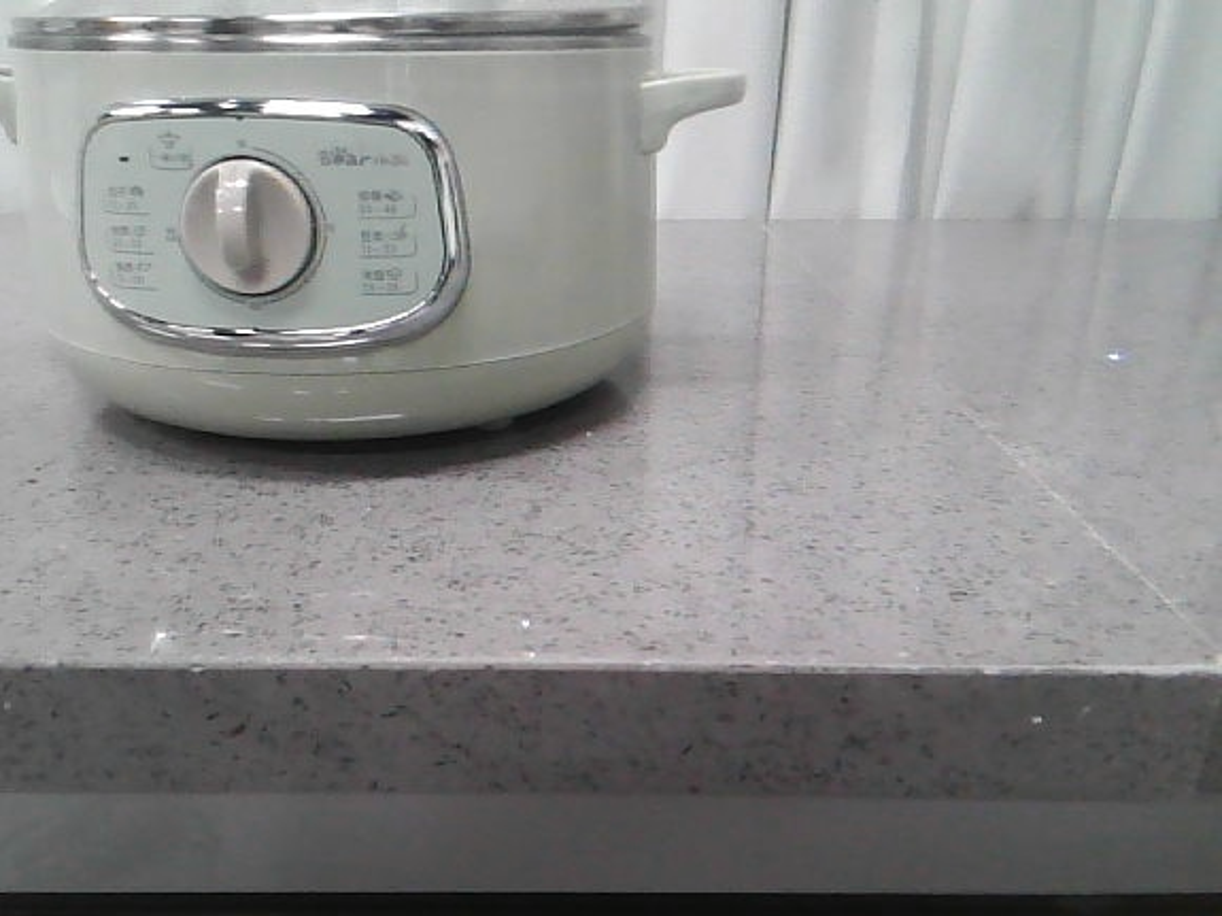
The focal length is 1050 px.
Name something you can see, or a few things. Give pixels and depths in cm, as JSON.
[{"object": "white pleated curtain", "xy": [844, 109], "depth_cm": 81.1}]
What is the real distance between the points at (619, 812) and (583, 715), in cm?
5.1
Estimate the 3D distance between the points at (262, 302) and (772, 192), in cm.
60.8
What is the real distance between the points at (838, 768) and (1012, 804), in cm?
6.6
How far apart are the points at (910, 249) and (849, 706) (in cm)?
70.7
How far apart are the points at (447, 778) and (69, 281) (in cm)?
21.7
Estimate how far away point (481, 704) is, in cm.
25.6
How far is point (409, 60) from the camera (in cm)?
30.6
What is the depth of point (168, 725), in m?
0.258
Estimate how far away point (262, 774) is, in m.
0.264
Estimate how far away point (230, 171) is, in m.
0.302
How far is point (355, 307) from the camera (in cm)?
31.6
